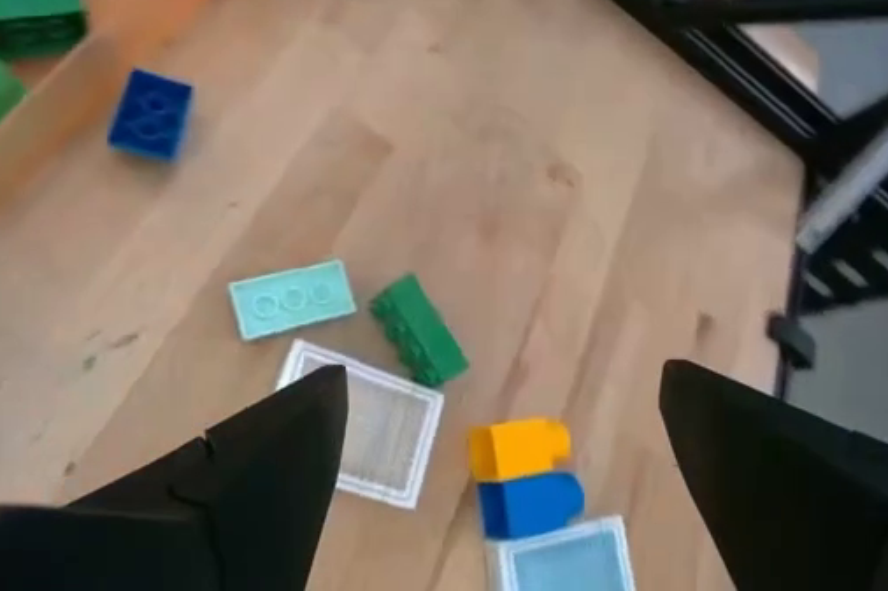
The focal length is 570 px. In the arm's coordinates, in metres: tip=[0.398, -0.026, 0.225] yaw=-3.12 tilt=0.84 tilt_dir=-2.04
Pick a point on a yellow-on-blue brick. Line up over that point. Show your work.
Yellow-on-blue brick: pixel (520, 469)
Spot straight below the gripper: (272, 457)
Offset right in the picture ≈ 0.130 m
Offset up in the picture ≈ -0.005 m
Picture right, in the arm's axes = (cos(yaw), sin(yaw)) = (cos(-3.12), sin(-3.12)) = (-1.000, -0.022)
Picture up, in the arm's axes = (-sin(yaw), cos(yaw)) = (0.022, -1.000)
Move = offset right × picture right + offset up × picture up = 0.130 × (-1.000, -0.022) + (-0.005) × (0.022, -1.000) = (-0.130, 0.002) m
Target = tip + move = (0.398, -0.026) + (-0.130, 0.002) = (0.268, -0.024) m
Length of the move = √((-0.130)² + 0.002²) = 0.130 m
Lined up before the move (within 0.02 m)? 0.130 ≥ 0.02, so no
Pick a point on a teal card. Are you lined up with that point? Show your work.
Teal card: pixel (292, 299)
Spot straight below the gripper: (272, 457)
Offset right in the picture ≈ 0.000 m
Offset up in the picture ≈ 0.083 m
Picture right, in the arm's axes = (cos(yaw), sin(yaw)) = (cos(-3.12), sin(-3.12)) = (-1.000, -0.022)
Picture up, in the arm's axes = (-sin(yaw), cos(yaw)) = (0.022, -1.000)
Move = offset right × picture right + offset up × picture up = 0.000 × (-1.000, -0.022) + 0.083 × (0.022, -1.000) = (0.002, -0.083) m
Target = tip + move = (0.398, -0.026) + (0.002, -0.083) = (0.400, -0.109) m
Length of the move = √(0.002² + (-0.083)²) = 0.083 m
Lined up (within 0.02 m)? 0.083 ≥ 0.02, so no
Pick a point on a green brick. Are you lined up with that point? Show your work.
Green brick: pixel (416, 327)
Spot straight below the gripper: (272, 457)
Offset right in the picture ≈ 0.066 m
Offset up in the picture ≈ 0.070 m
Picture right, in the arm's axes = (cos(yaw), sin(yaw)) = (cos(-3.12), sin(-3.12)) = (-1.000, -0.022)
Picture up, in the arm's axes = (-sin(yaw), cos(yaw)) = (0.022, -1.000)
Move = offset right × picture right + offset up × picture up = 0.066 × (-1.000, -0.022) + 0.070 × (0.022, -1.000) = (-0.064, -0.071) m
Target = tip + move = (0.398, -0.026) + (-0.064, -0.071) = (0.334, -0.097) m
Length of the move = √((-0.064)² + (-0.071)²) = 0.096 m
Lined up (within 0.02 m)? 0.096 ≥ 0.02, so no
